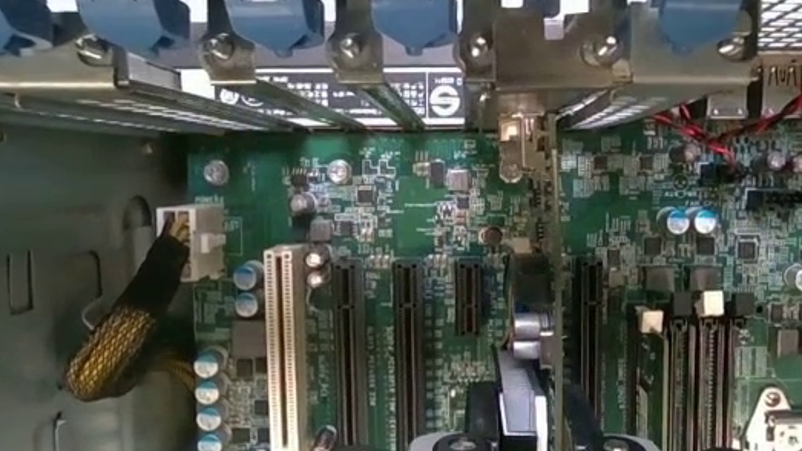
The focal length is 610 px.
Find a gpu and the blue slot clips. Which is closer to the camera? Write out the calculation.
Gpu: at (523, 447), depth ≈ 12.3 cm
Blue slot clips: at (407, 2), depth ≈ 8.3 cm
Comparison: 8.3 < 12.3
Answer: blue slot clips
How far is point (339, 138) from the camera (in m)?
0.205
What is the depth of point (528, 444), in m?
0.123
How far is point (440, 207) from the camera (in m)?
0.207
